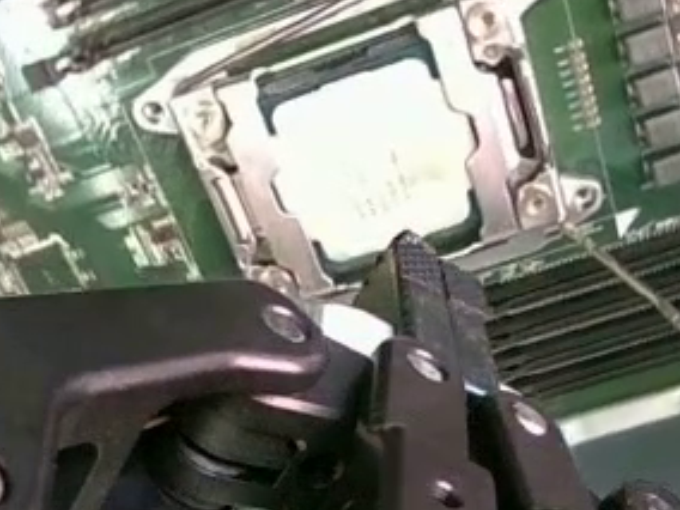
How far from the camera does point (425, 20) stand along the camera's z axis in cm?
22.0

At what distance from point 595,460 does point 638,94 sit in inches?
3.87

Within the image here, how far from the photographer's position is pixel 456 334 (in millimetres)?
139

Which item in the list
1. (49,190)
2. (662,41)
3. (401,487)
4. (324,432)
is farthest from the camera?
(49,190)

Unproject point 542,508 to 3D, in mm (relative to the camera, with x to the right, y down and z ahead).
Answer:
(22, 28, 101)

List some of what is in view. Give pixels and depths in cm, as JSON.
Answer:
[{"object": "cpu", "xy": [374, 154], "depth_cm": 23.1}]

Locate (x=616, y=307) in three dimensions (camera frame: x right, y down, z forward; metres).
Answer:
(0.074, 0.014, 0.253)

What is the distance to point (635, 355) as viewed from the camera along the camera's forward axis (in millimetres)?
259

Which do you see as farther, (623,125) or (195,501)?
(623,125)

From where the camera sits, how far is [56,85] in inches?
9.24

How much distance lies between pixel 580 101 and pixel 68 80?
0.404 feet

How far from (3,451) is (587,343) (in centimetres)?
20.8

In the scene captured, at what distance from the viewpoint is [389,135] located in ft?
0.755

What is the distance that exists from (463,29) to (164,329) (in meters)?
0.145

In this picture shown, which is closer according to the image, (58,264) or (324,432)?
(324,432)

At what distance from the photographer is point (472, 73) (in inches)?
8.85

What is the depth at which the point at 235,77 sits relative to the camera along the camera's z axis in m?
0.229

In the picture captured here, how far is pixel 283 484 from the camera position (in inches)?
4.32
